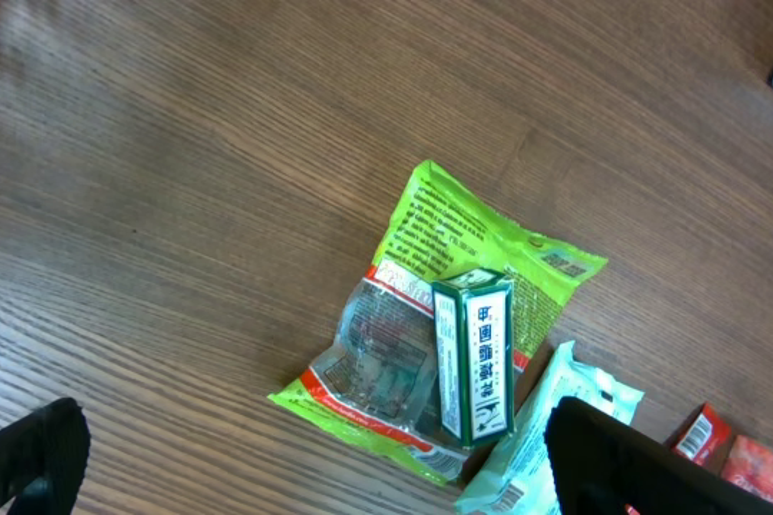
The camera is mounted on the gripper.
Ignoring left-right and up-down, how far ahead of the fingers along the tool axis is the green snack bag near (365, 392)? Roughly 12.4 centimeters ahead of the tips.
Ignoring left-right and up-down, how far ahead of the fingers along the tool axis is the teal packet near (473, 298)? Roughly 13.3 centimeters ahead of the tips.
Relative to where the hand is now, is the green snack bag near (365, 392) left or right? For the green snack bag near (365, 392), it's right.
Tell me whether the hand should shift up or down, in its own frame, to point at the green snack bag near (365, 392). The gripper should go down.
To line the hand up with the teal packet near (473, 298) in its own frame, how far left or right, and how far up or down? Move the gripper 7.9 centimeters right and 5.0 centimeters down.
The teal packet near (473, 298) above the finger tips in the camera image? Yes.
